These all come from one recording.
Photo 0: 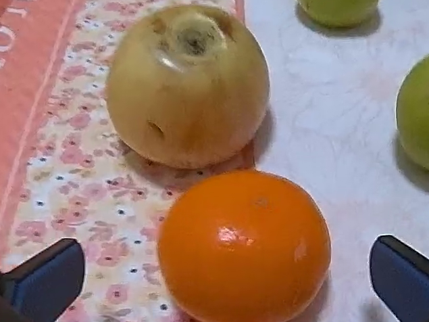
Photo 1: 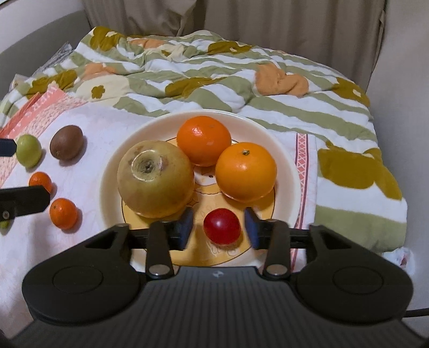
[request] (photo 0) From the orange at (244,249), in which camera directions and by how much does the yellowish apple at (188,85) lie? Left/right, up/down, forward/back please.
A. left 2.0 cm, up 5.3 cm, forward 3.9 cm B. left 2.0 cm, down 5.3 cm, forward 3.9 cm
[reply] A.
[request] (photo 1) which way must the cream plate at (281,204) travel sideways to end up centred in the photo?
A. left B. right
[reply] A.
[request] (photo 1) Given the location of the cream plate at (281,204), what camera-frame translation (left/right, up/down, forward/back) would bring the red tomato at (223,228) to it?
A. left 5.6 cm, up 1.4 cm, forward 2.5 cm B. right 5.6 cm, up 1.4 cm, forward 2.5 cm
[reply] B.
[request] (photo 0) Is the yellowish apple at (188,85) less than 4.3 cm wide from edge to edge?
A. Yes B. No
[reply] B.
